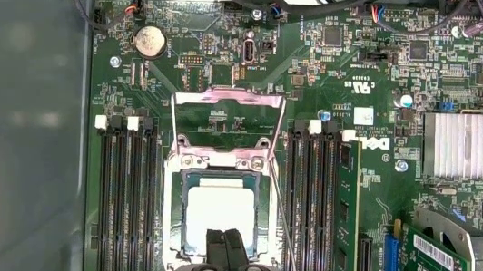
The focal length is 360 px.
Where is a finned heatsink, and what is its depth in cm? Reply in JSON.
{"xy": [458, 139], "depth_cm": 23.0}
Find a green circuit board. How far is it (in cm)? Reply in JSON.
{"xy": [335, 65], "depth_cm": 24.2}
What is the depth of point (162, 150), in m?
0.24
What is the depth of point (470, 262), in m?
0.17
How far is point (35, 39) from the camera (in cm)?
17.1
